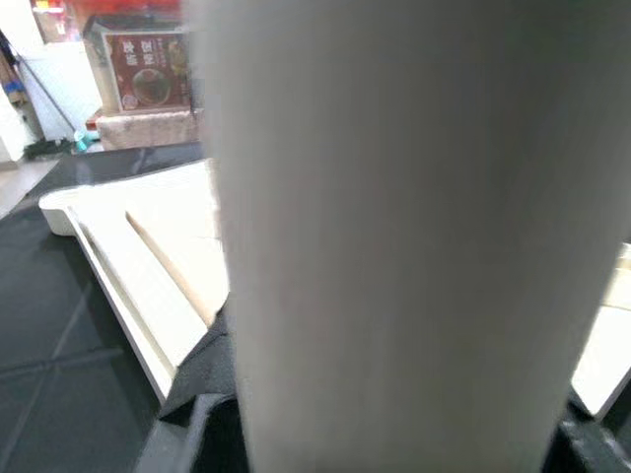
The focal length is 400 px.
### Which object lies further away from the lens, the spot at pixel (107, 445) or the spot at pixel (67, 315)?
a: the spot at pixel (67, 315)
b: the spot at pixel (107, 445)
a

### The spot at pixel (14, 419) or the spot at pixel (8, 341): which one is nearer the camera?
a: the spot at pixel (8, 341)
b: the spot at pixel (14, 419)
b

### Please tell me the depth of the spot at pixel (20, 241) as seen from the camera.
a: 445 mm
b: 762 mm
a

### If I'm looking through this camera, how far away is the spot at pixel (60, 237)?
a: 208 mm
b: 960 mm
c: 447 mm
c

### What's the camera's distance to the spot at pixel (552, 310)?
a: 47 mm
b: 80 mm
a

